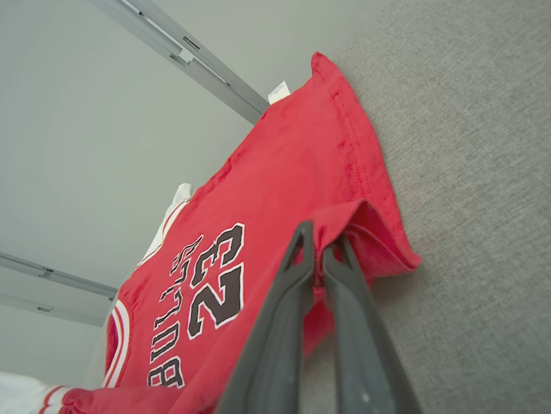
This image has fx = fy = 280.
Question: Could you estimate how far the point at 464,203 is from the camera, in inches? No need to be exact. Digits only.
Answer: 5

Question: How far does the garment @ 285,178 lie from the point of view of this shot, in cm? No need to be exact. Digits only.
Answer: 24

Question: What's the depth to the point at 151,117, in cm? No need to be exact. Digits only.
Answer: 75

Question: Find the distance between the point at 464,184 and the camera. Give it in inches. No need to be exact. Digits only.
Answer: 5

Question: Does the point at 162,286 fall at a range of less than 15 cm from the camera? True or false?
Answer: false

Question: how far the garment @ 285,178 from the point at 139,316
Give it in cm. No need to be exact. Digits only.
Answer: 26

